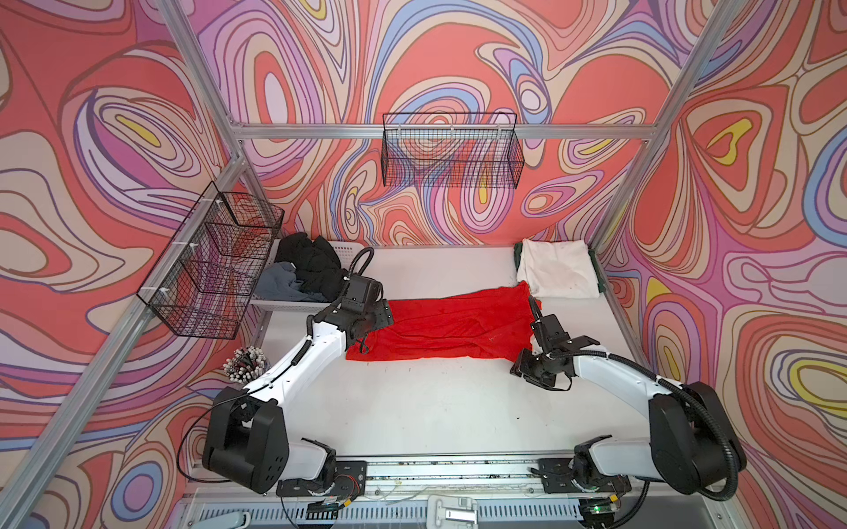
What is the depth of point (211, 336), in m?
0.704
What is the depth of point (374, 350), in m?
0.953
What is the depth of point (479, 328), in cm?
101.1
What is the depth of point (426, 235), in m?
1.258
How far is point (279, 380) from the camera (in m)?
0.465
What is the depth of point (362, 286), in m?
0.664
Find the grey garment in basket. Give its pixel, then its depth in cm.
(278, 282), 100.7 cm
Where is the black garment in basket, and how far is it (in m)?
(320, 271), 1.005 m
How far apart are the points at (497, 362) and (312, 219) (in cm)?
81.5
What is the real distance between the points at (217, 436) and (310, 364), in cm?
14.3
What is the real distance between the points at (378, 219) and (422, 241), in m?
0.197
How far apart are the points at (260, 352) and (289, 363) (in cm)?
33.3
